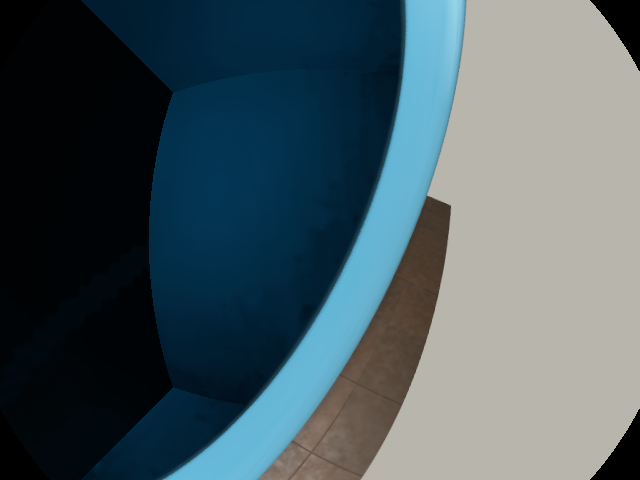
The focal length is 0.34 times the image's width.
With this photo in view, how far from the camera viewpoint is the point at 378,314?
3.540 feet

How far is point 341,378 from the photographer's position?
805mm

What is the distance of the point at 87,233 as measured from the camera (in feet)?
0.14

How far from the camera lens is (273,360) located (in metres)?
0.26

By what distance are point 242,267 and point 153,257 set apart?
0.06 metres

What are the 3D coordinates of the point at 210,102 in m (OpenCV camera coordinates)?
(-0.044, -0.056, 0.068)

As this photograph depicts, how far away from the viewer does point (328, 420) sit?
655 mm

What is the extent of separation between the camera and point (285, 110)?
4.21 inches

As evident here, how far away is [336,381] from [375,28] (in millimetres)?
1043

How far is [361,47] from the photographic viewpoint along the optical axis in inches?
5.27

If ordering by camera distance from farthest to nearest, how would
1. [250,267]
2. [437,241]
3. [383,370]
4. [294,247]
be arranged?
[437,241], [383,370], [294,247], [250,267]

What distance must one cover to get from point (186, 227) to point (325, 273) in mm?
224

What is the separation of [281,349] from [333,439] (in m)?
0.71

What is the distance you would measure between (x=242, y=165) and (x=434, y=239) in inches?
72.25

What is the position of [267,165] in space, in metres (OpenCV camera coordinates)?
(-0.030, -0.042, 0.116)

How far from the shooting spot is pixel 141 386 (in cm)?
7.8

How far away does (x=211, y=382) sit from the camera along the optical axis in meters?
0.14

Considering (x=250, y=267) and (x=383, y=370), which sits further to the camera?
(x=383, y=370)

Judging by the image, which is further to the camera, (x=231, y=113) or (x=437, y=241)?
(x=437, y=241)

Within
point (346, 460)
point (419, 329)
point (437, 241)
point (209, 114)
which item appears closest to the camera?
point (209, 114)

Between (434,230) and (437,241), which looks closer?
(437,241)

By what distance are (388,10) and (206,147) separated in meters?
0.25

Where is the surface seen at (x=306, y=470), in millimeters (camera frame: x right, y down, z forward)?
(-50, 851, 478)
